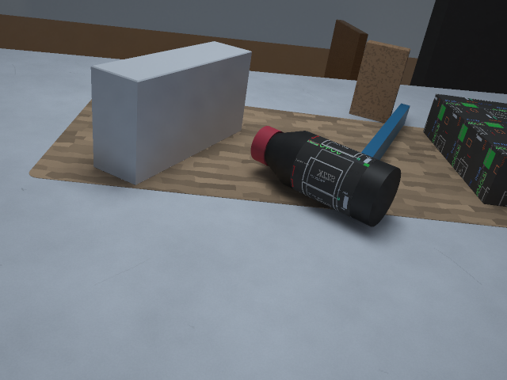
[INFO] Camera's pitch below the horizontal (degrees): 29°
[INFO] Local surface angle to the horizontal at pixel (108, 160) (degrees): 90°
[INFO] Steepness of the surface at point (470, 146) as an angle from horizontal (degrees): 90°
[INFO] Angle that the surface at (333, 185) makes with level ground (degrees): 81°
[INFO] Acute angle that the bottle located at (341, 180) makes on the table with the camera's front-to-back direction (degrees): 56°
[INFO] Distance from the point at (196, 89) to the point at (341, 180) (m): 0.135m
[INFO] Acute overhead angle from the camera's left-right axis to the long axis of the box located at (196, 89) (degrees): 61°
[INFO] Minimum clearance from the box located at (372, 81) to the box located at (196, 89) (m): 0.160m
